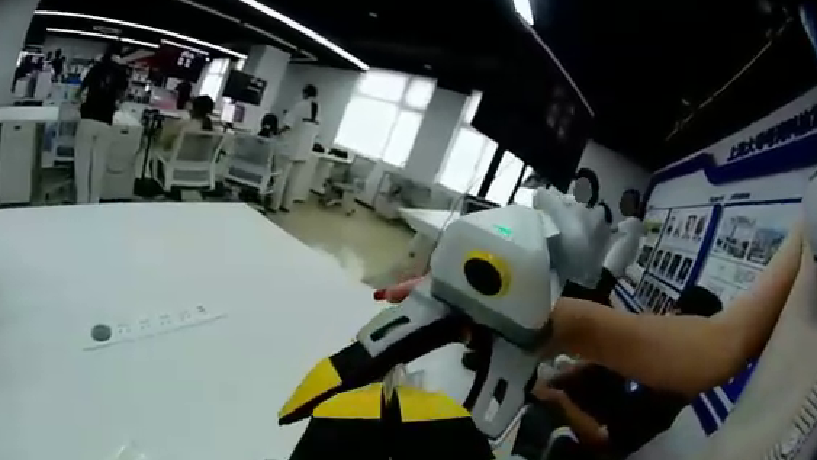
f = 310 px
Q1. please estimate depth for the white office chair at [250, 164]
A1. Estimated at 271.0cm.

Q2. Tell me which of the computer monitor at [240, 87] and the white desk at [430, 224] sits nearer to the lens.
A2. The white desk sits closer.

